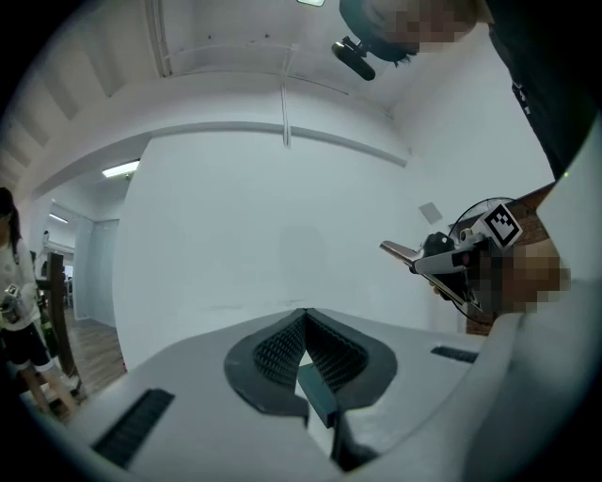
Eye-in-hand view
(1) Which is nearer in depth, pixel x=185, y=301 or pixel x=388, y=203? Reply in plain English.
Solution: Pixel x=185, y=301, I think.
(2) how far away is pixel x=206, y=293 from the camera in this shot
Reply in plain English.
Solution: Approximately 56.0 cm.
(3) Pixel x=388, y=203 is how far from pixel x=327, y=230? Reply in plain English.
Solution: My estimate is 62.5 cm.
